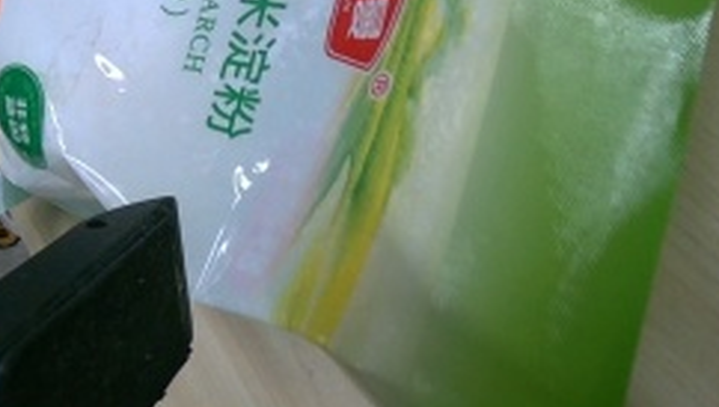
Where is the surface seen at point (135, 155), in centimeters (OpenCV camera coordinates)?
(-4.7, -1.0, 14.5)

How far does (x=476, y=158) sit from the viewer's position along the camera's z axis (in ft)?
0.33

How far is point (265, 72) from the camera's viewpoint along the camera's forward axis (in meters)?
0.14

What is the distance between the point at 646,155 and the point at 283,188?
0.223ft

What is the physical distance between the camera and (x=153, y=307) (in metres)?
0.09

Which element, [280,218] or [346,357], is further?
[280,218]

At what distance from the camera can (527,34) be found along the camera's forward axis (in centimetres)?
10.2

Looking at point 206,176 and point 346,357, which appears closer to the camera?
point 346,357

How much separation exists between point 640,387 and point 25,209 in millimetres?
201

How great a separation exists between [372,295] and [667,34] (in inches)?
2.51

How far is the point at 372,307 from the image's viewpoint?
0.341 feet

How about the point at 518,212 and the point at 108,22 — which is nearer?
the point at 518,212

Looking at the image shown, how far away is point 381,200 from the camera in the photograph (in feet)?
0.36

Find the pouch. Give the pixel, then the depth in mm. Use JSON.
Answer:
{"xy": [527, 209], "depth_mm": 97}

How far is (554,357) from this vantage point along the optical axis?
0.317 ft

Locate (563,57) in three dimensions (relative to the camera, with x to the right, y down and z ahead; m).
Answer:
(0.032, -0.023, 0.099)

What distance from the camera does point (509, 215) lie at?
97 millimetres

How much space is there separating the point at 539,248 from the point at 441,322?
0.061 ft
